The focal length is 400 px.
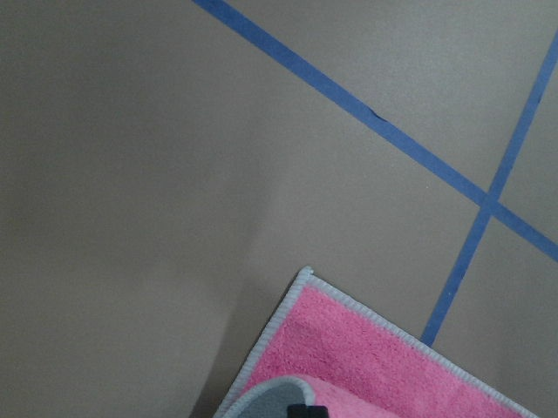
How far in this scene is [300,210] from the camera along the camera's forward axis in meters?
0.225

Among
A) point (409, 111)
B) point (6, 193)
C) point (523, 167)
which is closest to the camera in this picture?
point (6, 193)

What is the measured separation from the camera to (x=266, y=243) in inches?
8.65

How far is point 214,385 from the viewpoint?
213mm

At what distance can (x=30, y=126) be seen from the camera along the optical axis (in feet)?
0.615

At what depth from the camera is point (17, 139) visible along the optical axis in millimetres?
186

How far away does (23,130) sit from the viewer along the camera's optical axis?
7.34 inches

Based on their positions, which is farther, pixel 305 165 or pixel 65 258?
pixel 305 165

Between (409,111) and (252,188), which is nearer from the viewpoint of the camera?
(252,188)

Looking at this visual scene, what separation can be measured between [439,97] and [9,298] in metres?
0.258

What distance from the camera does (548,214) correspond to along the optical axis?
0.908 ft

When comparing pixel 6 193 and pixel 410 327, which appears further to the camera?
pixel 410 327

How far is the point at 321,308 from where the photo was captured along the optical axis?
227 millimetres

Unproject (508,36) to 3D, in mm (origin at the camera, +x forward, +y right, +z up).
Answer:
(266, 151, 115)

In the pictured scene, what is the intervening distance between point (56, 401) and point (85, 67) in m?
0.160

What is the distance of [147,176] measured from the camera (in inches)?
7.96

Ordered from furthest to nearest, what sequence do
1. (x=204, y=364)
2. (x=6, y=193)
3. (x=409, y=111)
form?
(x=409, y=111) → (x=204, y=364) → (x=6, y=193)

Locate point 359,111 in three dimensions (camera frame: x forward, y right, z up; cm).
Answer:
(23.4, 4.7, 5.8)

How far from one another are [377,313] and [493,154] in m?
0.128

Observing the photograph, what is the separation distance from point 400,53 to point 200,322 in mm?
193

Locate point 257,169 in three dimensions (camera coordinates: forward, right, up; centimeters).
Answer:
(21.8, -1.2, 2.2)

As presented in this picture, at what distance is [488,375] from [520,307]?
1.97 inches

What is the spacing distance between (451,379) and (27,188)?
260 millimetres
